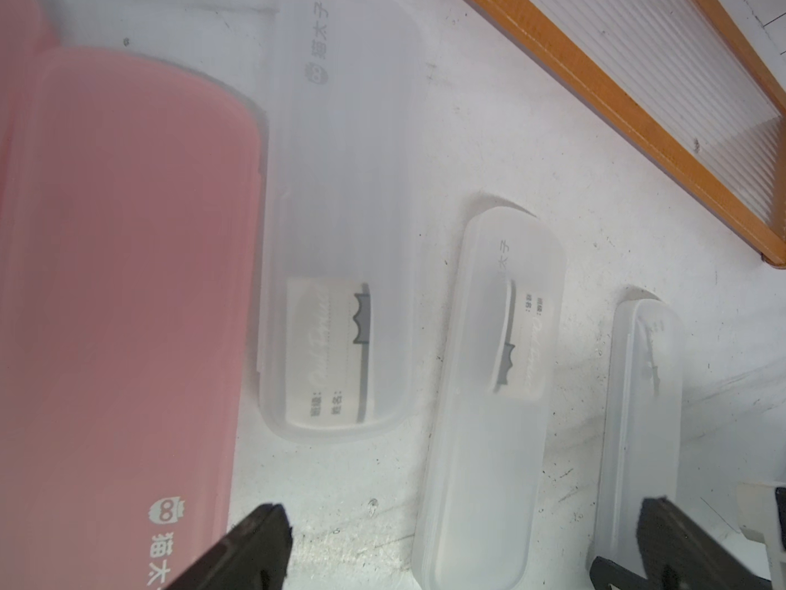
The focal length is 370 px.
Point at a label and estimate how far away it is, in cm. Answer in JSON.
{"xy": [328, 305], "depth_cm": 18.7}
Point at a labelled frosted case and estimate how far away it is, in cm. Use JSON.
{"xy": [484, 463], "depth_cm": 23.1}
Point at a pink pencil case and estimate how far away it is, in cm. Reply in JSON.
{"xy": [109, 340], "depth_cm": 13.9}
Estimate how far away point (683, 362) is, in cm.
35.1
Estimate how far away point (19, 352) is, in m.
0.127
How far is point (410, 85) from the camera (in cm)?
21.4
